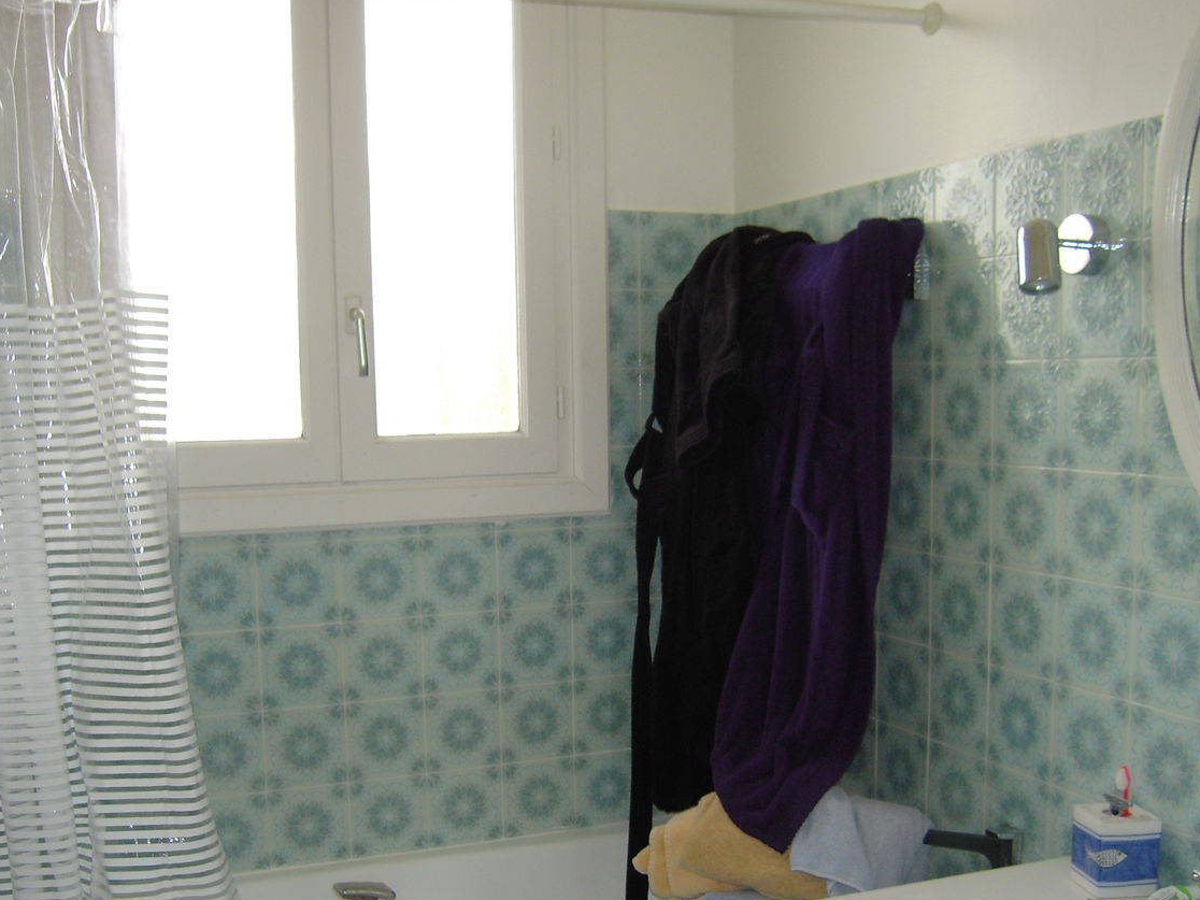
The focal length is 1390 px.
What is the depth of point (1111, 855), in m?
1.783
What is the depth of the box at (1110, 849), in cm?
182.3
